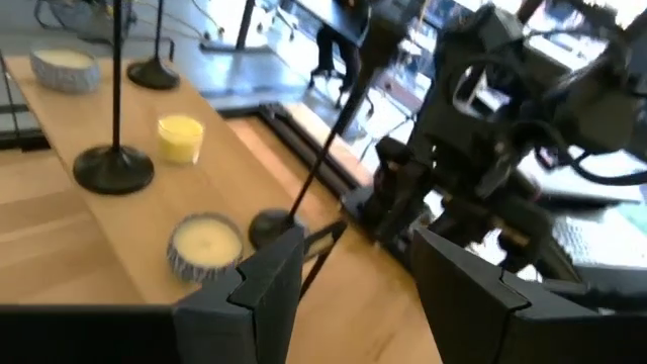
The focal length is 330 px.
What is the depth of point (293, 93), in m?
2.83
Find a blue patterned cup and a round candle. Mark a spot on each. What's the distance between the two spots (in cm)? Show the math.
Blue patterned cup: at (66, 69), depth ≈ 36.2 cm
Round candle: at (180, 129), depth ≈ 35.9 cm
Difference across the image ≈ 14.7 cm
Depth difference = 36.2 − 35.9 = 0.3 cm
Total distance = √(difference across the image² + depth difference²) = √(14.7² + 0.3²) = 14.7 cm
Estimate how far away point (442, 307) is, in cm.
8.3
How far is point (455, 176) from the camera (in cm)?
32.6
